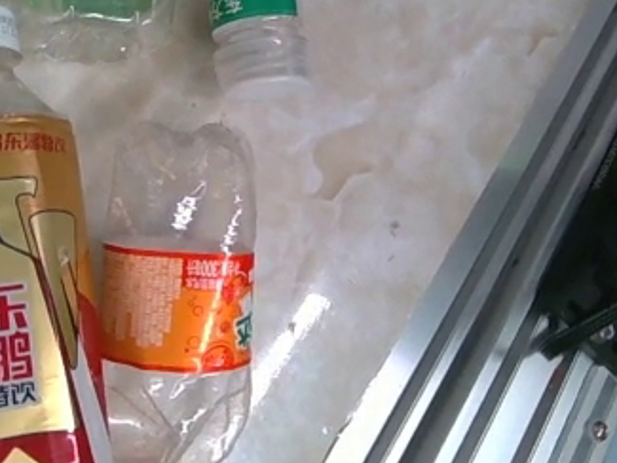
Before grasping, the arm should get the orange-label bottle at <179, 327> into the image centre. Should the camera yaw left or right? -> left
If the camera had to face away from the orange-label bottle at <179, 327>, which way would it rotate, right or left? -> right
